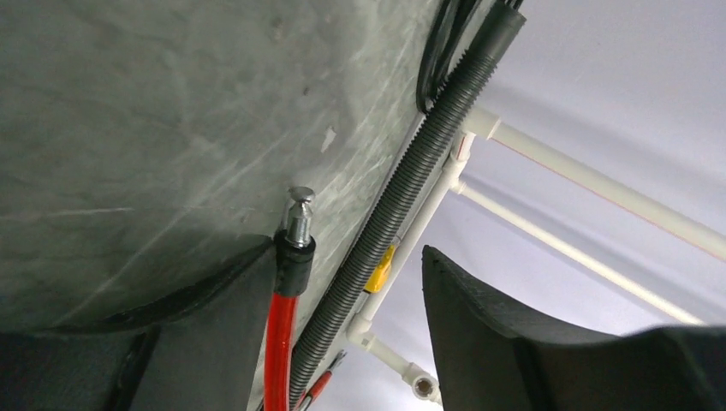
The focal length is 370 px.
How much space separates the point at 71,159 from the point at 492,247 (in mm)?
961

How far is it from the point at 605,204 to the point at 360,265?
0.569 metres

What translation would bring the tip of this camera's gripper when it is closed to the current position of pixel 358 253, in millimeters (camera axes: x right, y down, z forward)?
(3, 19, 148)

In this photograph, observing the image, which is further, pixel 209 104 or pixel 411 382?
pixel 411 382

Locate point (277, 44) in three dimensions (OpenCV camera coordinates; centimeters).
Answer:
(-2.1, -4.1, 9.2)

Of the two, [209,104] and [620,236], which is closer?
[209,104]

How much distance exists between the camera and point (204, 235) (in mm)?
107

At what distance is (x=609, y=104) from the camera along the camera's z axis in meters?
0.436

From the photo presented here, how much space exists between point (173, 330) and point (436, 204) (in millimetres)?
619

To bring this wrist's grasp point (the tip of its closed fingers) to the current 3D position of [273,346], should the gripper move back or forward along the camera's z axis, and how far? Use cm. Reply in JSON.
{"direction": "forward", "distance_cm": 2.5}

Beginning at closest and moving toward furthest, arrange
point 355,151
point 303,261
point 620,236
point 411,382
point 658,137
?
point 303,261
point 355,151
point 658,137
point 411,382
point 620,236

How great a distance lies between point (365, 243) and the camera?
0.295m

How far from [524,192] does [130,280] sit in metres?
0.833

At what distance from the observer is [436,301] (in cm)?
11.7

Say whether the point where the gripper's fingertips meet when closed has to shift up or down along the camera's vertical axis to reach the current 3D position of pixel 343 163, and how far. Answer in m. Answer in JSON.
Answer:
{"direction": "up", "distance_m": 0.039}

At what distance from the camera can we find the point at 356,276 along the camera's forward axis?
302mm

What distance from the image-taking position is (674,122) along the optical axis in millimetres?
405

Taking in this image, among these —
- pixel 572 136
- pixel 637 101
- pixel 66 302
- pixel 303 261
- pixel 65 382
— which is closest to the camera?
pixel 65 382

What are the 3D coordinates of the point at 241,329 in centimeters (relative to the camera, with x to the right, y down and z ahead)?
(-3.6, 3.6, 11.0)

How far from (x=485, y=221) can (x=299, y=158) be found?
0.887m

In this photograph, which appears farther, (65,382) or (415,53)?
(415,53)

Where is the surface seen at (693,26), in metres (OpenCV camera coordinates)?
(0.280, -0.153, 0.310)

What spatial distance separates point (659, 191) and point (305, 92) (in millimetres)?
614

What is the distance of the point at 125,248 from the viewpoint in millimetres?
82

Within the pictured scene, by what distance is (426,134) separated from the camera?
0.262m

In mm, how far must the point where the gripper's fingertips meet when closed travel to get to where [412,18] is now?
106

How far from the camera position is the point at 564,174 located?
1.505 feet
